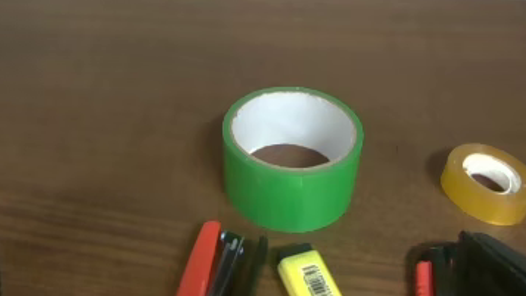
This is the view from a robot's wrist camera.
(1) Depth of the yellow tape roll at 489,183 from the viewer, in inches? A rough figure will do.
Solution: The depth is 13 in.
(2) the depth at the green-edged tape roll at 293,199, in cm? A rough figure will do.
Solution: Approximately 28 cm.
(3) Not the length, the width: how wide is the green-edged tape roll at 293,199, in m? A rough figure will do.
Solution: Around 0.08 m, I'd say.
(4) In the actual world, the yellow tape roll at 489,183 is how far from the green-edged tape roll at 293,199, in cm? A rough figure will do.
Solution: The distance is about 14 cm.
